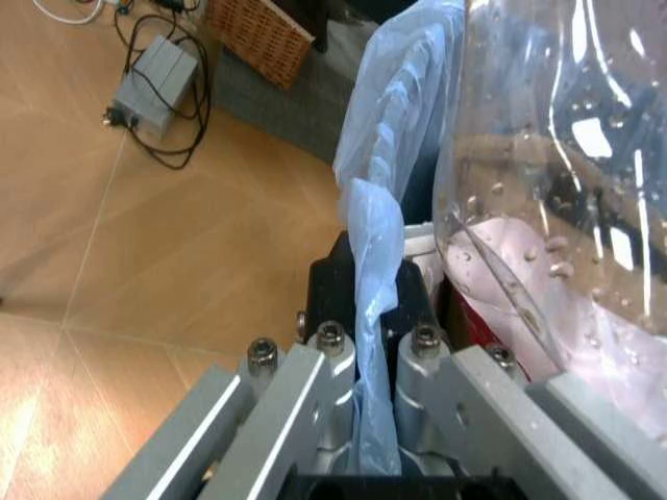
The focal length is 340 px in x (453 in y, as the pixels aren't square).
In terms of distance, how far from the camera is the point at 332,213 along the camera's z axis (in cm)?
117.1

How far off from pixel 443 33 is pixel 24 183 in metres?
0.997

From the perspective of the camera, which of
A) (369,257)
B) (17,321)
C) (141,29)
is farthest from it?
(141,29)

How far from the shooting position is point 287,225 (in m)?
1.073

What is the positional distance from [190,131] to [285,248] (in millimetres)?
394

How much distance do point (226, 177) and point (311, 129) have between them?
32.1cm

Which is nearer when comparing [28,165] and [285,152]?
[28,165]

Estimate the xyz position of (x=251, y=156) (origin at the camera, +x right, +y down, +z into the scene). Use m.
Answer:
(-0.263, -0.233, 1.104)

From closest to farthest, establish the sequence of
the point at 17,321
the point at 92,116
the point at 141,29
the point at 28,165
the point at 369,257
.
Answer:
the point at 369,257 → the point at 17,321 → the point at 28,165 → the point at 92,116 → the point at 141,29

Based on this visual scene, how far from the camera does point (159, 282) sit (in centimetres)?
83.7

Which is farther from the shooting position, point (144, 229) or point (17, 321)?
point (144, 229)

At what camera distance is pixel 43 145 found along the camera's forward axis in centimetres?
82.1

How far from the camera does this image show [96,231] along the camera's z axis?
2.657 feet

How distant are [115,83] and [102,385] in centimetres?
64.9

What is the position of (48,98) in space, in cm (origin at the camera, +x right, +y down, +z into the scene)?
(-73.8, -29.9, 86.8)

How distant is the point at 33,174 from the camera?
31.15 inches

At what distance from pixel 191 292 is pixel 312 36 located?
64.9 cm

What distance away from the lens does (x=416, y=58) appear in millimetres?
128

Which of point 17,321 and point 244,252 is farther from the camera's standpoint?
point 244,252

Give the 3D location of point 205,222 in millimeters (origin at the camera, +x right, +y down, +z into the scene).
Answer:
(-356, -62, 951)

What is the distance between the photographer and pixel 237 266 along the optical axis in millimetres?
947

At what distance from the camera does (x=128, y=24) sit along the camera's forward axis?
1055 millimetres

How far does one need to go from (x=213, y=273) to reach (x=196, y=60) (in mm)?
538
